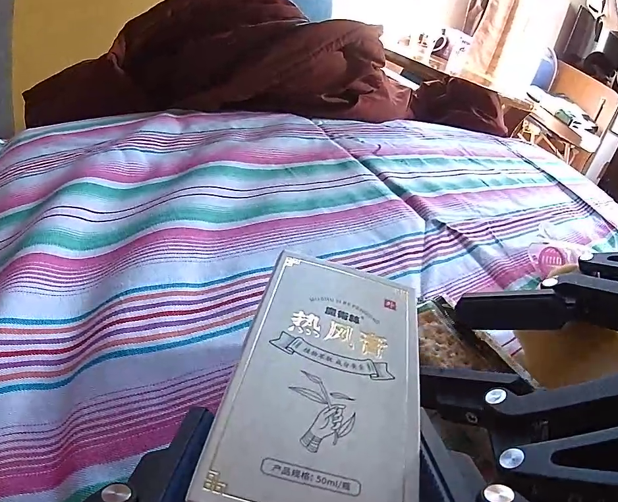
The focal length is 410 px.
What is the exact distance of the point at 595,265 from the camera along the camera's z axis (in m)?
0.154

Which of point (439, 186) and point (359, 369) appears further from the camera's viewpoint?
point (439, 186)

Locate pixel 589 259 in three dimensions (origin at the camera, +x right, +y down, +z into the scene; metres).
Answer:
(0.132, 0.000, 0.158)

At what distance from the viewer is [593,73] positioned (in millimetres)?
1840

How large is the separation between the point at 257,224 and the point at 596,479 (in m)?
0.213

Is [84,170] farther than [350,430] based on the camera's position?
Yes

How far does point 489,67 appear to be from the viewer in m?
1.475

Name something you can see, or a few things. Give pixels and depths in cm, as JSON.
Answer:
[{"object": "brown garment", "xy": [249, 45], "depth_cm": 34.2}, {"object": "striped cloth", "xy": [117, 255], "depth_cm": 18.8}]

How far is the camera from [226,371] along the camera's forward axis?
0.502 feet

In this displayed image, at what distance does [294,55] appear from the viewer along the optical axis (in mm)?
346

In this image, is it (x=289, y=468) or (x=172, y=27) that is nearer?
(x=289, y=468)

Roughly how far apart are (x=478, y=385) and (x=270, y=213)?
0.559ft

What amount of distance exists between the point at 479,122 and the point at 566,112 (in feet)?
4.198

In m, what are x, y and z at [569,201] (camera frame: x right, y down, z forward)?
(0.358, -0.081, 0.476)

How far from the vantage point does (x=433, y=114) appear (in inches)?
23.43

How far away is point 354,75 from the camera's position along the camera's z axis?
39.1 cm

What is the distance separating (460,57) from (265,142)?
1.274 meters

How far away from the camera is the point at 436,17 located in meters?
1.229
